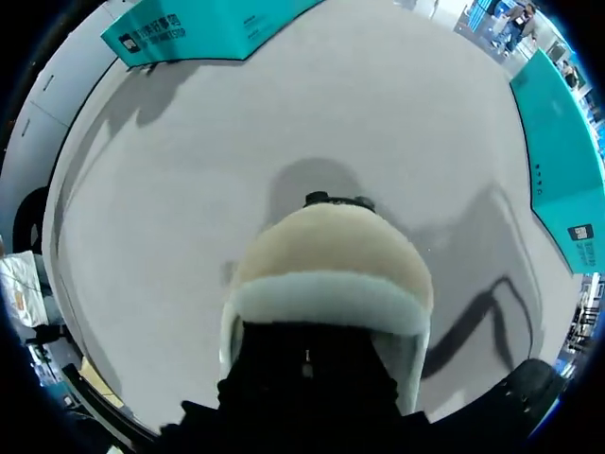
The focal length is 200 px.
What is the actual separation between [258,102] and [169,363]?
28.0cm

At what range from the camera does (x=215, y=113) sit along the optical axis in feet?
0.54

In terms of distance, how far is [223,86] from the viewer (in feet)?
0.56

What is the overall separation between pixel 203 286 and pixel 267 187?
0.10 m

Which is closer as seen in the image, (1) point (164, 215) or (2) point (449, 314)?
(2) point (449, 314)

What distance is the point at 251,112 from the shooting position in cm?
16.1

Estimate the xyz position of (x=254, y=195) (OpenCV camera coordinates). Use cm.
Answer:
(-4.0, -1.8, 14.9)

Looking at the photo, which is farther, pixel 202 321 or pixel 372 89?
pixel 372 89

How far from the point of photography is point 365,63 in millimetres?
165

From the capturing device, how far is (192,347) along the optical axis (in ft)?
0.44

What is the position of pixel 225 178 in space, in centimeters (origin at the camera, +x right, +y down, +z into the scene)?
(-6.7, -3.3, 15.3)

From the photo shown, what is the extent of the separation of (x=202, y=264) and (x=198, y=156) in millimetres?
95

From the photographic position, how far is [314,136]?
154 mm

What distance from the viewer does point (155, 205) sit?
153 millimetres

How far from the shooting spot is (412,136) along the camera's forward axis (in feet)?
0.49

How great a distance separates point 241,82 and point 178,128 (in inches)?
3.24

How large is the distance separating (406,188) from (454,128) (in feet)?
0.33

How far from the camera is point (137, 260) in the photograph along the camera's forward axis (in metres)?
0.15

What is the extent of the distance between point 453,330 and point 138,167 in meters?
0.36

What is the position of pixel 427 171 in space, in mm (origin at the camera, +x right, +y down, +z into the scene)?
(102, -40, 145)
